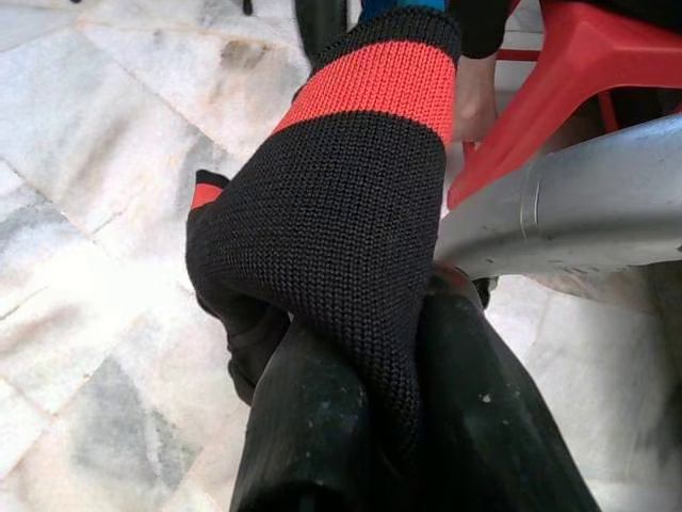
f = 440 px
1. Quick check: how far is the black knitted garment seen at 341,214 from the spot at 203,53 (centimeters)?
105
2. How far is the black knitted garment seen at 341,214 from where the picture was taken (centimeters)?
6
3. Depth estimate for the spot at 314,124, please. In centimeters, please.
8
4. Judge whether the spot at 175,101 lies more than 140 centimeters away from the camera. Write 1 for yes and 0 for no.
0
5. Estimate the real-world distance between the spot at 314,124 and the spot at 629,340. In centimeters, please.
99
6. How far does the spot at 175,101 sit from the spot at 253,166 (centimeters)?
96
